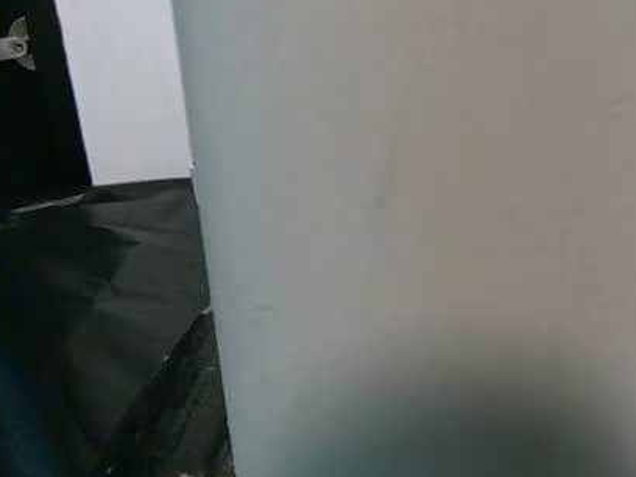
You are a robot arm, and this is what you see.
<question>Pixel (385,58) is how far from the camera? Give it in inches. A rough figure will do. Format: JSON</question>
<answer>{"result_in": 2}</answer>
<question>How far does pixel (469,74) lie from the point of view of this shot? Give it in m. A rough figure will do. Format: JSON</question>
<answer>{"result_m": 0.05}</answer>
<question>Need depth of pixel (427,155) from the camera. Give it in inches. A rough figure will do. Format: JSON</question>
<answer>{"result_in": 2}</answer>
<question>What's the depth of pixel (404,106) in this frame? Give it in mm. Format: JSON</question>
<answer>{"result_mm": 54}</answer>
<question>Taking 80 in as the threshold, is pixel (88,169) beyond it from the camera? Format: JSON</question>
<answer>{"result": false}</answer>
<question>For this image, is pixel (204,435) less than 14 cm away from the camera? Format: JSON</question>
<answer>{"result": true}</answer>
